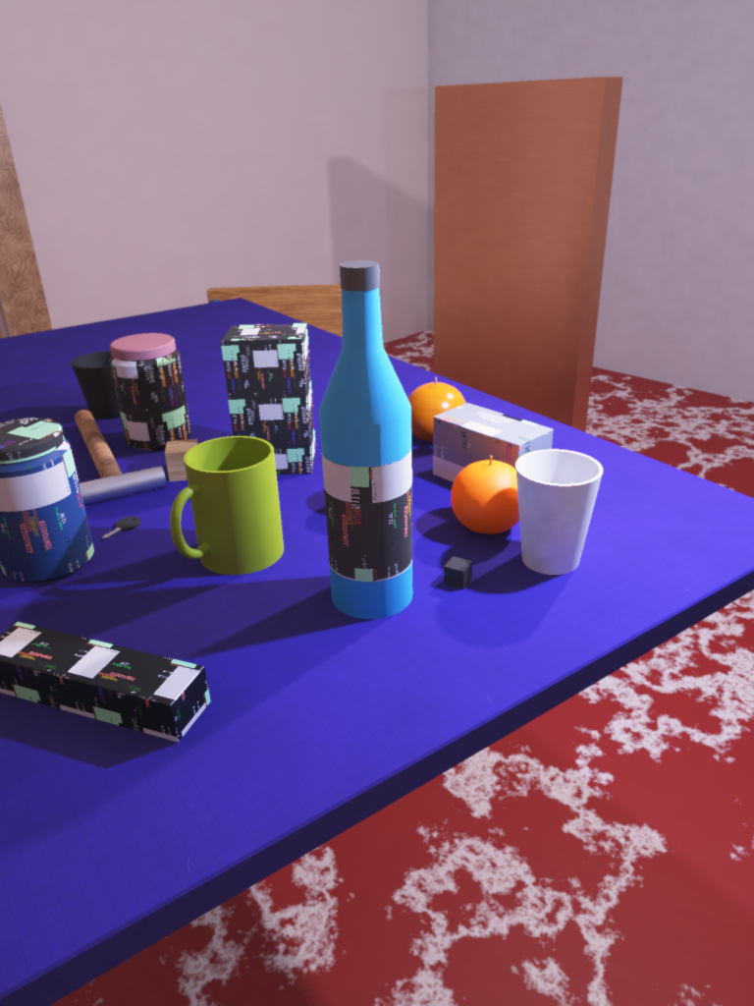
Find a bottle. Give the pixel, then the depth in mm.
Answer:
(366, 461), 608 mm

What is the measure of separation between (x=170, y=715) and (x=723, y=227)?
361.3 cm

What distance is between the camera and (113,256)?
129.36 inches

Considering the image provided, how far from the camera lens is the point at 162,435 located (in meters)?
1.02

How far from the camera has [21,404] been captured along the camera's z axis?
1210 mm

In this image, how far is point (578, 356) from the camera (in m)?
2.22

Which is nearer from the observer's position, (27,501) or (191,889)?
(191,889)

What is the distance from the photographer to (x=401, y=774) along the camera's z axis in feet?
1.74

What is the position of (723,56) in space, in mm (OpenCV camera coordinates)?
(1446, -1865, 3180)

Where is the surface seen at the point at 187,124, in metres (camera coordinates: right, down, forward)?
(-0.832, -1.658, 3.334)

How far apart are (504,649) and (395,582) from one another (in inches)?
4.33

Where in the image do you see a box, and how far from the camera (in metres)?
(272, 391), 0.901 metres

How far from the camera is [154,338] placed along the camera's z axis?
100.9 centimetres

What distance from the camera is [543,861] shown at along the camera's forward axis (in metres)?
1.47

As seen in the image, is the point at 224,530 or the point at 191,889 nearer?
the point at 191,889

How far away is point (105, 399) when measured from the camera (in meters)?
1.12

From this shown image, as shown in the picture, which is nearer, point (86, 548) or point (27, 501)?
point (27, 501)

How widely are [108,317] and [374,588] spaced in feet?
10.07

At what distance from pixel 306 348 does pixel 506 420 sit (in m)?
0.26
